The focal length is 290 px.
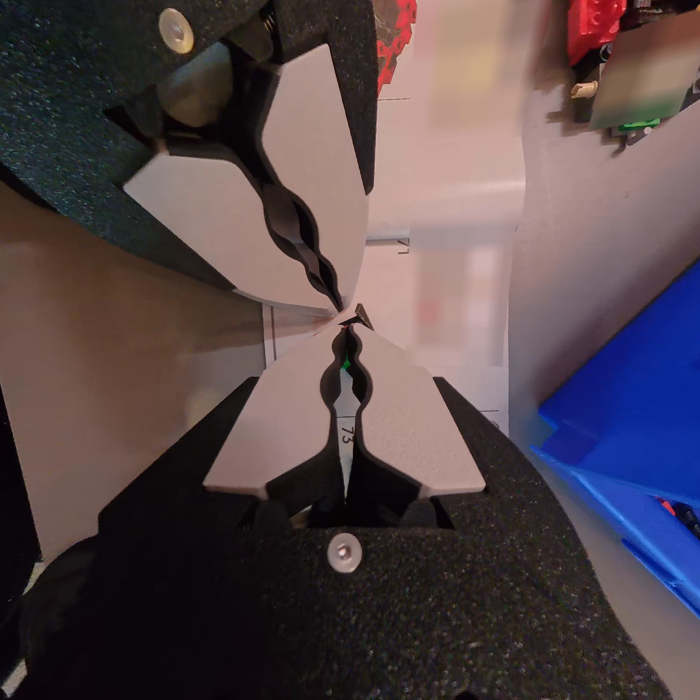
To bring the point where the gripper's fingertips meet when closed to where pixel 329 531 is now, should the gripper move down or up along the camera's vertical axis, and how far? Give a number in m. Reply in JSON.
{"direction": "down", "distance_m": 0.042}

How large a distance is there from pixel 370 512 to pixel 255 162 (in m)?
0.165

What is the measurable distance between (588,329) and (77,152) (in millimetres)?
206

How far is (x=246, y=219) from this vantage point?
0.294 ft

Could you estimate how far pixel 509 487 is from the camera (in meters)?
0.064

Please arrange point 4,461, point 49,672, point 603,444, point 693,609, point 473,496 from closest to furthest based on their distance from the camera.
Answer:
point 49,672 < point 473,496 < point 603,444 < point 693,609 < point 4,461

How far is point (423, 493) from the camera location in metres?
0.063

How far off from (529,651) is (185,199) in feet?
0.372

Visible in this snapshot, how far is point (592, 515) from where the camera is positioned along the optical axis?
16.1 cm

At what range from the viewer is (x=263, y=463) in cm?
6.9

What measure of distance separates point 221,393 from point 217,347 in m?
0.024

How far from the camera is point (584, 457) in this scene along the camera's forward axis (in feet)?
0.346

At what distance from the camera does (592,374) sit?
0.142m

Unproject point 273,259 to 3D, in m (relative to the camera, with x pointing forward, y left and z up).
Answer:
(0.103, 0.027, 0.032)

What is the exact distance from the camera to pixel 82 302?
0.507 ft

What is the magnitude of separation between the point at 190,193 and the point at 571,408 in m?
0.169

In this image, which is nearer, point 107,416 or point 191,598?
point 191,598

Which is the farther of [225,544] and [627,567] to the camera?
[627,567]

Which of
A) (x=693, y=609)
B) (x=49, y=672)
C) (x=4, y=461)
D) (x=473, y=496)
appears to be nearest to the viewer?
(x=49, y=672)

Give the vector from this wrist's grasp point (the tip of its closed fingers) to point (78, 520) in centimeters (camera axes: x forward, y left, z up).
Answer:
(2.1, 15.1, -10.5)

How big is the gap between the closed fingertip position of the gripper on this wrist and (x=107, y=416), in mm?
139

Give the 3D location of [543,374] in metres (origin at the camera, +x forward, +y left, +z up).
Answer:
(0.155, -0.102, -0.013)

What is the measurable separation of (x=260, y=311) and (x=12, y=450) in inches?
6.24

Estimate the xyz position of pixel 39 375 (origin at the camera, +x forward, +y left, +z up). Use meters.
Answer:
(0.158, 0.167, -0.014)

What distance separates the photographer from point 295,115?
0.079m

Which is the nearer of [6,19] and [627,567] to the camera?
[6,19]

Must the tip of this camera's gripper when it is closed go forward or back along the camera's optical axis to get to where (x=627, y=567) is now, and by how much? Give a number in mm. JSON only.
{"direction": "forward", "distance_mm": 19}
